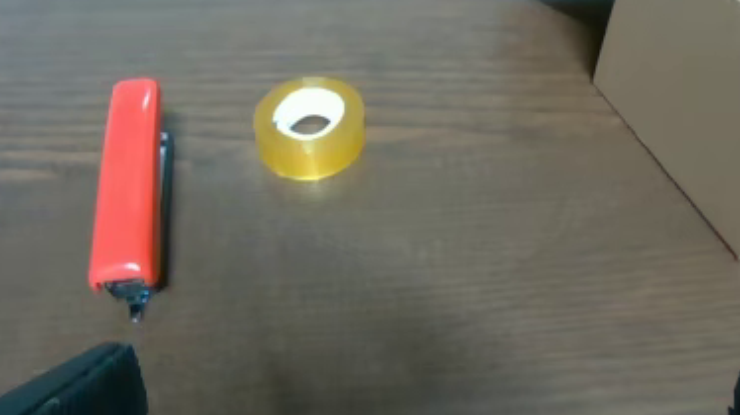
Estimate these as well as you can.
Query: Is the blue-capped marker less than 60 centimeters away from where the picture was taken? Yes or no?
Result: This image doesn't seem to have a blue-capped marker in it.
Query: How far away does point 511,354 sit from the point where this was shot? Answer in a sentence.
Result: That's 25.1 centimeters.
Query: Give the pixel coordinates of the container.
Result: 727,74
